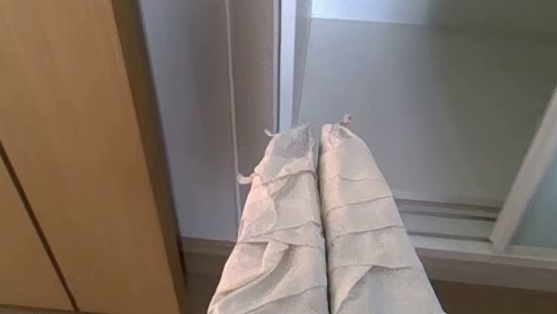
<question>Say whether the spot at (135, 221) is located less than 30 cm from the camera that shot this. Return a boolean.</question>
<answer>false</answer>
<question>depth of the spot at (192, 77)
Round it.</question>
<answer>I'd estimate 65 cm.</answer>
<question>For my depth test, please say which of the spot at (110, 4) and the spot at (74, 300) is the farther object.</question>
<answer>The spot at (74, 300) sits farther back.</answer>
<question>Estimate how far from the lens the spot at (524, 23) is. Round it.</question>
<answer>Roughly 126 cm from the viewpoint.</answer>
<question>Distance from the spot at (192, 77) to the spot at (74, 300)? Round it.</question>
<answer>That's roughly 37 cm.</answer>
